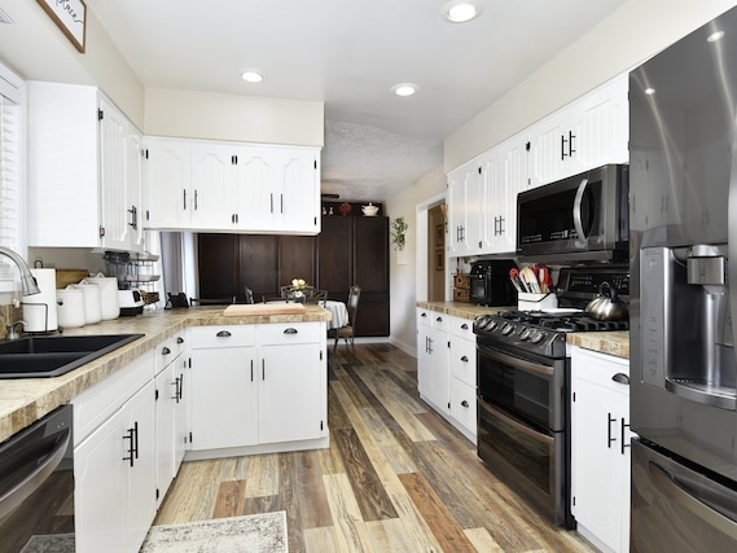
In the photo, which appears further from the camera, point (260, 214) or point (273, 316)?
point (260, 214)

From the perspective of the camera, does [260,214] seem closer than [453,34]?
No

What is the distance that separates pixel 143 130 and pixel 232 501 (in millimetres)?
2566

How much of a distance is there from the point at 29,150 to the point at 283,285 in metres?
4.57

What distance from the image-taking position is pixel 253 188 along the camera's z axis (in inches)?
126

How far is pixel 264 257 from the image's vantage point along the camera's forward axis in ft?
21.3

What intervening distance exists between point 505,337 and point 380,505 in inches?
43.9

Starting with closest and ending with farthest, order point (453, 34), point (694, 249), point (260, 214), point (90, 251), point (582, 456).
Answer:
point (694, 249)
point (582, 456)
point (453, 34)
point (90, 251)
point (260, 214)

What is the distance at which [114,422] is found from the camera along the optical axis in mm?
1406

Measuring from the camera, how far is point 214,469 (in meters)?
2.56

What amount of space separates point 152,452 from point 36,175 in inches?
59.9

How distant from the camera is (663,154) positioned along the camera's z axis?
126cm

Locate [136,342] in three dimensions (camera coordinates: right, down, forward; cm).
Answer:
(-96, 27, 168)

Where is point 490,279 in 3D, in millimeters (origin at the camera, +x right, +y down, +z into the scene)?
(952, 20, 3299)

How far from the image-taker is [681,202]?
1.20 metres

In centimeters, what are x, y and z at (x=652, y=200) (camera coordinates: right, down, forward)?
(87, -23, 131)

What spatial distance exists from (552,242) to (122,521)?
242 centimetres

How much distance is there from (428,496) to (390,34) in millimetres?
2539

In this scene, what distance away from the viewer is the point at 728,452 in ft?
3.49

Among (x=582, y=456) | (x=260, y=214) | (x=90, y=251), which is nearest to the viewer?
(x=582, y=456)

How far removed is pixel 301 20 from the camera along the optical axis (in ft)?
7.09

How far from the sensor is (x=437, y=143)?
4280 millimetres
